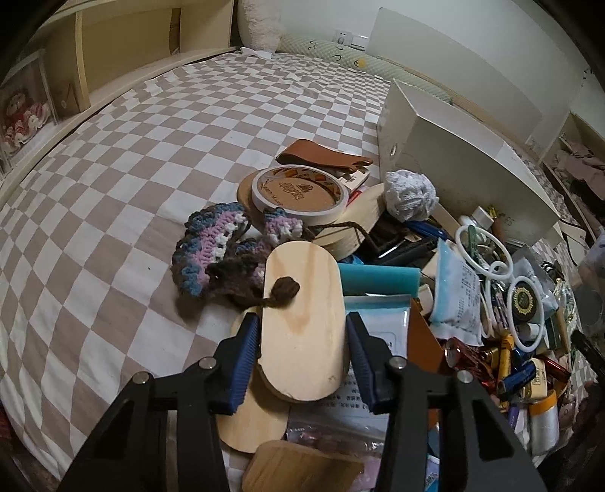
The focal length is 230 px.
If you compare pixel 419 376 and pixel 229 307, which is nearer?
pixel 419 376

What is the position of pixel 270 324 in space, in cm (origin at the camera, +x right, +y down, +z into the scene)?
(-1.4, 3.0, 10.5)

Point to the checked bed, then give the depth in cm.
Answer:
(114,189), 17.8 cm

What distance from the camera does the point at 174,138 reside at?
24.7 cm

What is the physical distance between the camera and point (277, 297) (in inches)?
4.41

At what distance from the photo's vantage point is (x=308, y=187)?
22.7 cm

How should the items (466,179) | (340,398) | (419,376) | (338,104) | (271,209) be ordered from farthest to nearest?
(338,104) > (466,179) > (271,209) > (340,398) > (419,376)

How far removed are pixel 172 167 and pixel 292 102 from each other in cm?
31.7

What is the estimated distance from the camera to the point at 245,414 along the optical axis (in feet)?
0.316

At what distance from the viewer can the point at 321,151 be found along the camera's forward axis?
25.8 centimetres

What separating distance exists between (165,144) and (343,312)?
28.9 cm

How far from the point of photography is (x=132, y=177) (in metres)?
0.193

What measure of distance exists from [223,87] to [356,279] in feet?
1.637

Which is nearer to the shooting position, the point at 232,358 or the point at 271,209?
the point at 232,358

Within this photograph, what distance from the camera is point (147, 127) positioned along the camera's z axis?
25.2 centimetres

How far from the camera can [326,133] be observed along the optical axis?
348 millimetres

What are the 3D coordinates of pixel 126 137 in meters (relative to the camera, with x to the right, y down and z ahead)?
(-0.251, -0.176, 0.230)

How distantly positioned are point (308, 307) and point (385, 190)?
5.32 inches
